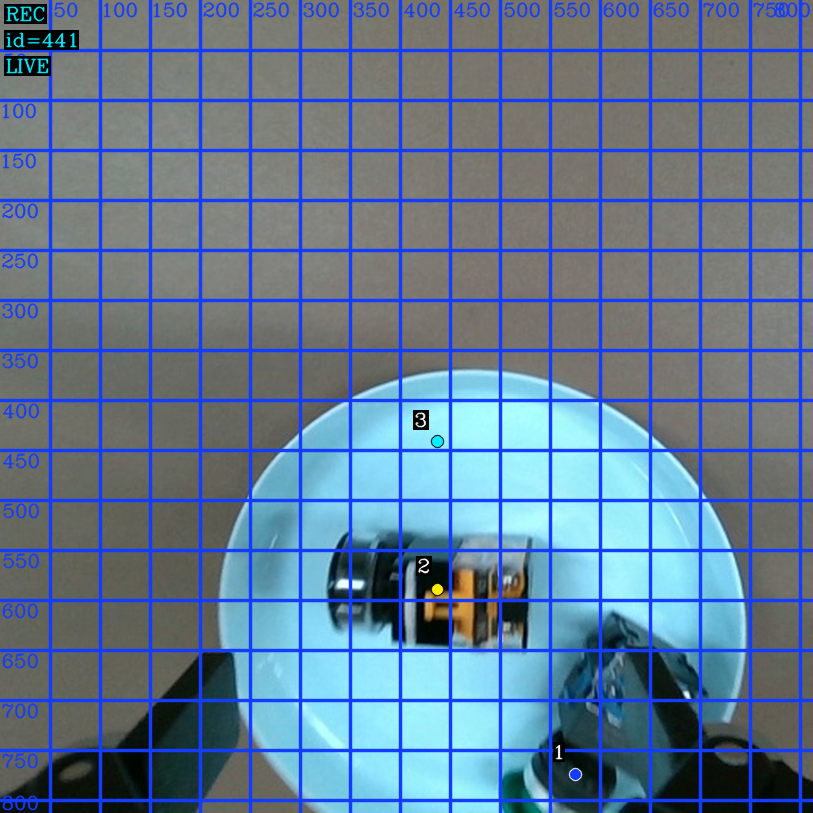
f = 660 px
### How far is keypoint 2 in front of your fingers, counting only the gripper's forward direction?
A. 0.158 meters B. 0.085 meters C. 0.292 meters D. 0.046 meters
D

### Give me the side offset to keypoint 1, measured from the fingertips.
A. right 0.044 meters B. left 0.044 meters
A

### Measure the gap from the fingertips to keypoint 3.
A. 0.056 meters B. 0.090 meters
B

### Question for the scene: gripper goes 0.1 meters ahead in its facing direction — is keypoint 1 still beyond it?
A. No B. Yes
A

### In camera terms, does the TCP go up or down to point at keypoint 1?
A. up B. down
B

